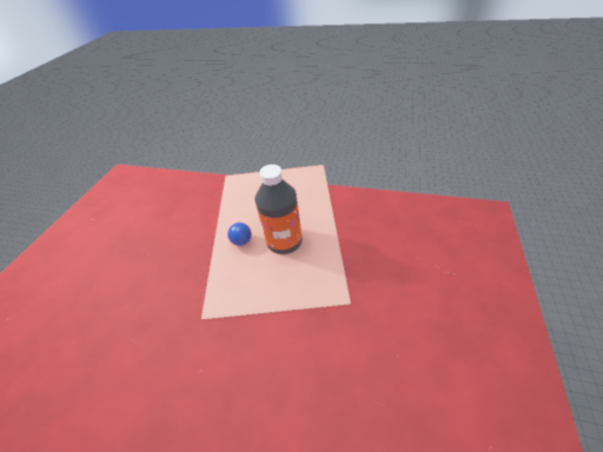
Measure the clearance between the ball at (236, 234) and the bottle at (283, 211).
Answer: 2 cm
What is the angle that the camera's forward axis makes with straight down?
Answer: 42 deg
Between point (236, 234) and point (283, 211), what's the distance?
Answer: 11 cm
